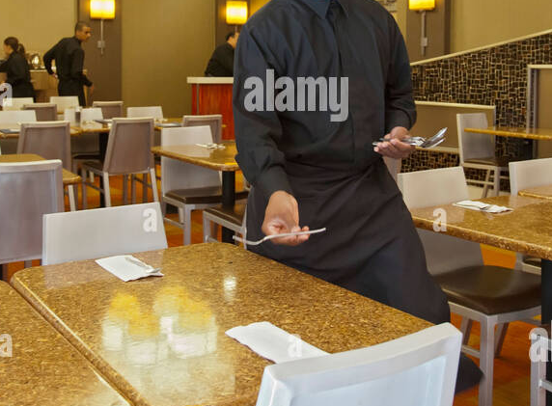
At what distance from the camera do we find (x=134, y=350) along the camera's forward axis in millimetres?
1463

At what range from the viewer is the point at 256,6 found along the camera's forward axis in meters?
12.5

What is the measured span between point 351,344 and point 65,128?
4.64 meters

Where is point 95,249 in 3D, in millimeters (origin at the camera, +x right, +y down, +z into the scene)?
(-548, 137, 2376)

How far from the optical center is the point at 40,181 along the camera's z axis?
355 centimetres

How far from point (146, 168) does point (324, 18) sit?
4.33 metres

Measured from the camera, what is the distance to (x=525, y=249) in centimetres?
228

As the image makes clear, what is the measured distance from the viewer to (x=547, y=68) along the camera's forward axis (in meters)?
6.69

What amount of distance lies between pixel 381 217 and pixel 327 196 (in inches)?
6.4

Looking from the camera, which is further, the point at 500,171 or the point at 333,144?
the point at 500,171

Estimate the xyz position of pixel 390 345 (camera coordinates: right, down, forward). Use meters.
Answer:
(0.16, 0.20, 1.11)

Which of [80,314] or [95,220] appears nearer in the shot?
[80,314]

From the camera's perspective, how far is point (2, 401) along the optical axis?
1249 millimetres

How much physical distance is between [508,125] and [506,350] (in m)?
3.84

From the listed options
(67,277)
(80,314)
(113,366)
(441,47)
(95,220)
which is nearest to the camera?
(113,366)

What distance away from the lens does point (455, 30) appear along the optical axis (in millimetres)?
9050

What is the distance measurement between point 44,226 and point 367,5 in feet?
3.67

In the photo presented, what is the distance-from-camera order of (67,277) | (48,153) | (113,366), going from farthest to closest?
1. (48,153)
2. (67,277)
3. (113,366)

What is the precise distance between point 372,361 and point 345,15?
1.25m

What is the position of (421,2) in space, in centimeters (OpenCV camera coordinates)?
(173, -239, 897)

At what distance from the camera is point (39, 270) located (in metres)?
2.01

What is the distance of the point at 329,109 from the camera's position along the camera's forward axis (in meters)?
2.03

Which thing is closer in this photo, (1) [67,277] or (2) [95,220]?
(1) [67,277]
